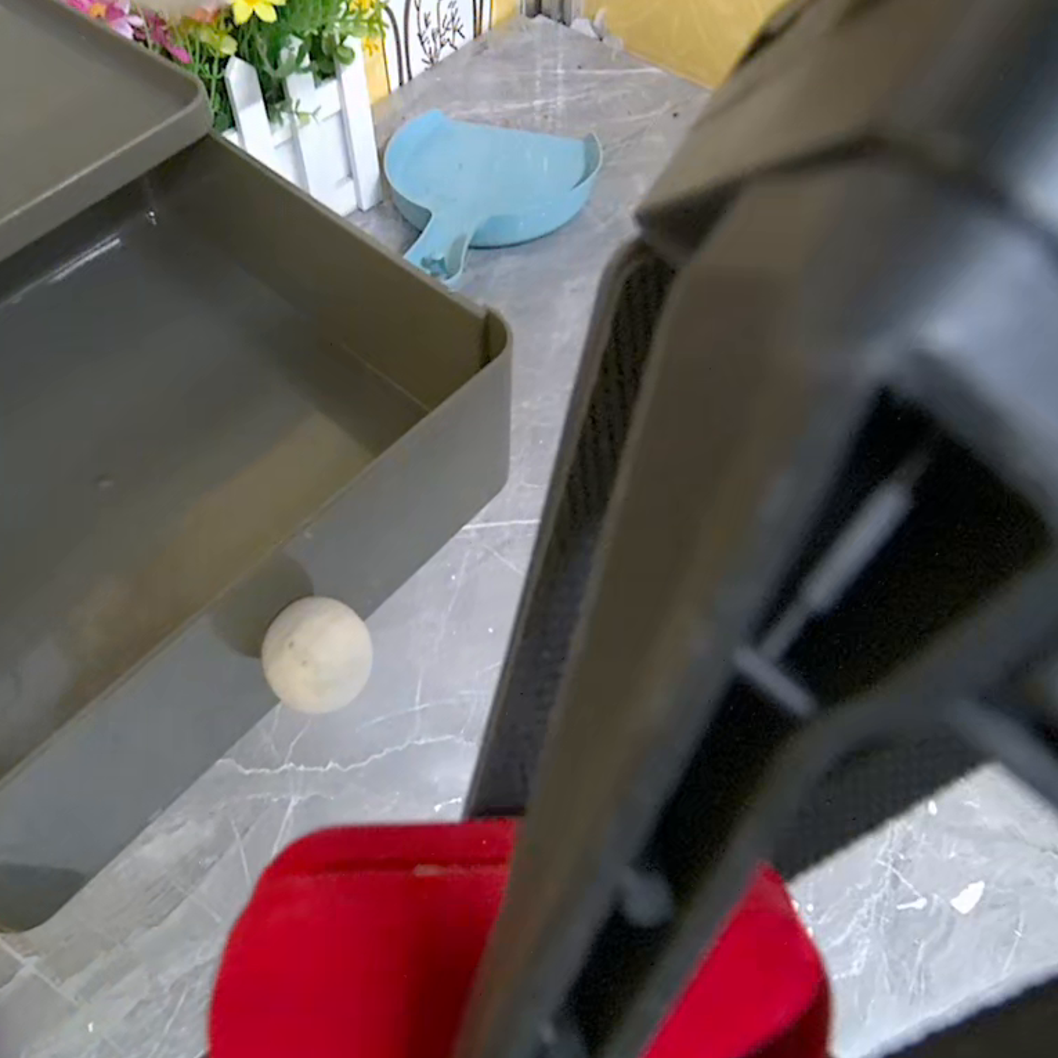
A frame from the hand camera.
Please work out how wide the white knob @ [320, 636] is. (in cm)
Approximately 2.7cm.
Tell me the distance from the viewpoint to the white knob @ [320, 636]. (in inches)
Looks like 9.3in.
